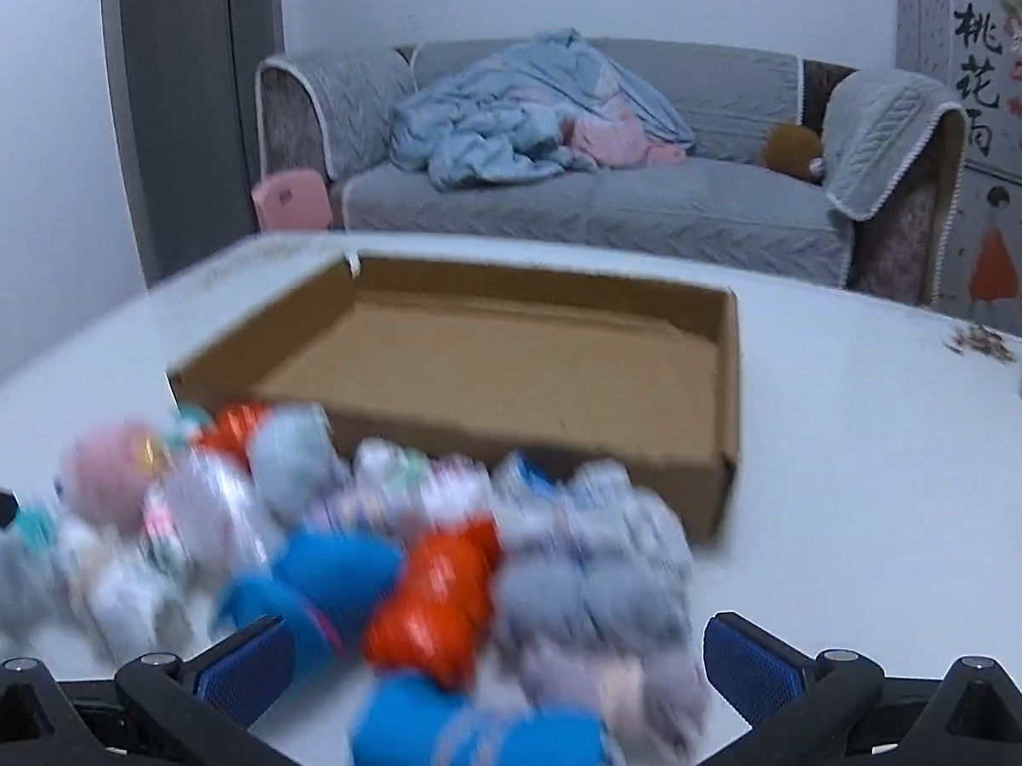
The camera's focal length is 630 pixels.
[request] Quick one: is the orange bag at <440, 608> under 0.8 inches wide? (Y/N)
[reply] N
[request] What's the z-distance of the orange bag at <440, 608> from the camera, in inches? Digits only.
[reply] 8.8
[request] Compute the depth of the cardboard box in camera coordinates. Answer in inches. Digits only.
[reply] 17.1
